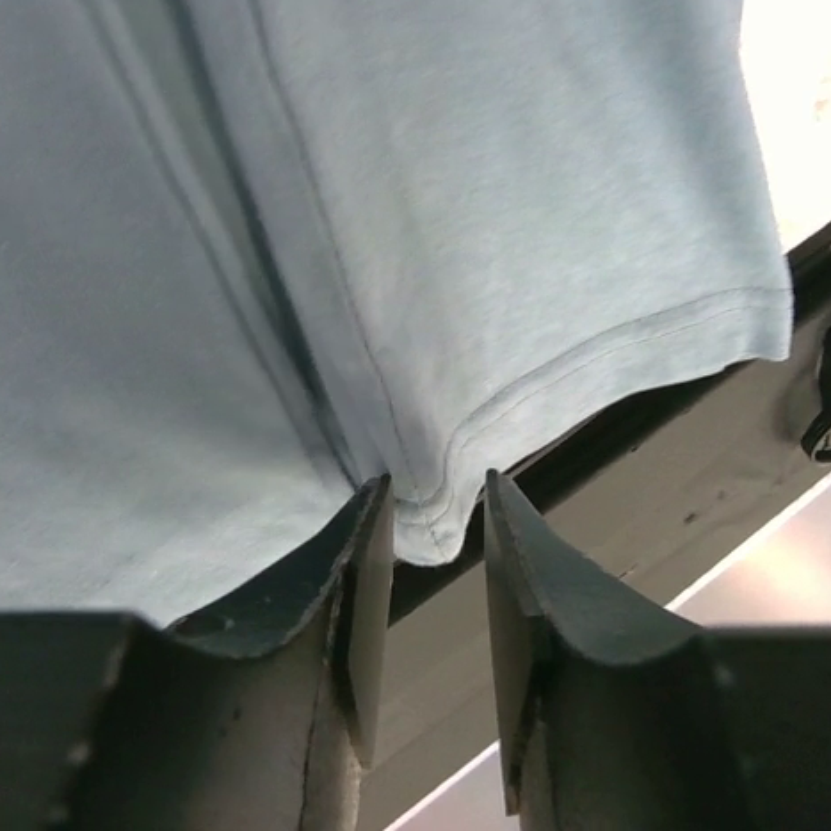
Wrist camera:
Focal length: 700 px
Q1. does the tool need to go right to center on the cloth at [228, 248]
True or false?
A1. False

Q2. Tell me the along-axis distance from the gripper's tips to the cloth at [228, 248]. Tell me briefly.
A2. The along-axis distance from the fingertips to the cloth at [228, 248] works out to 1.0 cm.

